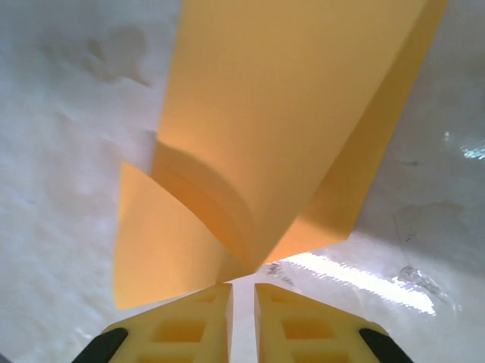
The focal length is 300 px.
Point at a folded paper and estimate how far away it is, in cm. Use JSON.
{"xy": [288, 98], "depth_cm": 11.0}
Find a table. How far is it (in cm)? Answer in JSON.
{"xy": [61, 113], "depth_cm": 16.3}
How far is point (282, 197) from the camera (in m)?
0.119
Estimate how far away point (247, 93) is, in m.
0.116
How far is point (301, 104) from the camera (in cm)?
10.8
